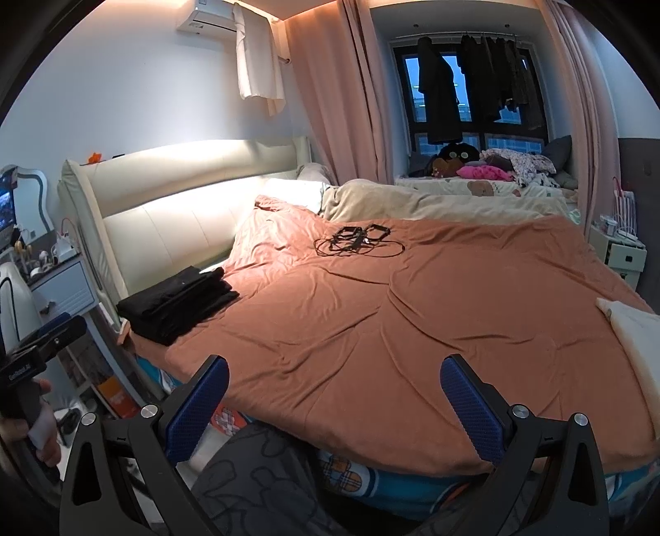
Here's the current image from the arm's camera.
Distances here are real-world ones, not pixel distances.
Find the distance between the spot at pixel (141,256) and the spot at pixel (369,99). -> 173.1 cm
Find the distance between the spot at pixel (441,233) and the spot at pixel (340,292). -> 52.5 cm
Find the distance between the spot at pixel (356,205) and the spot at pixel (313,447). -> 119.4 cm
